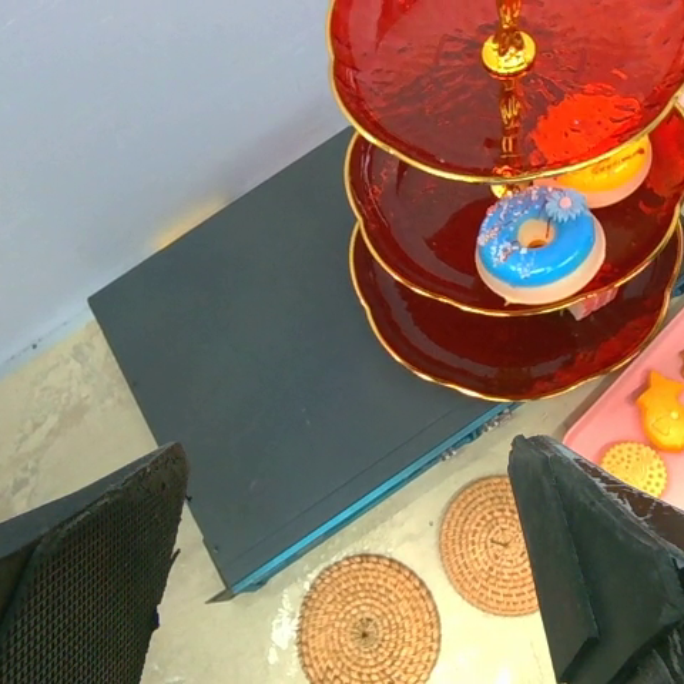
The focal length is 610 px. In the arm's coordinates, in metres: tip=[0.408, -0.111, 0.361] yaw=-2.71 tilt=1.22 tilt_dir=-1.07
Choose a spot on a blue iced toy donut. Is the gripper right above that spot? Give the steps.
Blue iced toy donut: at (539, 255)
Where the gripper would land: (457, 549)
Gap right in the image ≈ 0.061 m
Gap up in the image ≈ 0.134 m
Image right, in the arm's axes = (cos(yaw), sin(yaw)) = (cos(-2.71), sin(-2.71)) = (-0.908, -0.418)
Image up, in the arm's axes = (-sin(yaw), cos(yaw)) = (0.418, -0.908)
Move = gap right * image right + gap up * image up = 0.061 * (-0.908, -0.418) + 0.134 * (0.418, -0.908) = (0.001, -0.147) m
Target = tip + move = (0.408, -0.111) + (0.001, -0.147) = (0.409, -0.258) m
Distance to move = sqrt(0.001^2 + (-0.147)^2) = 0.147 m
Lined up (within 0.02 m)? 0.147 >= 0.02, so no
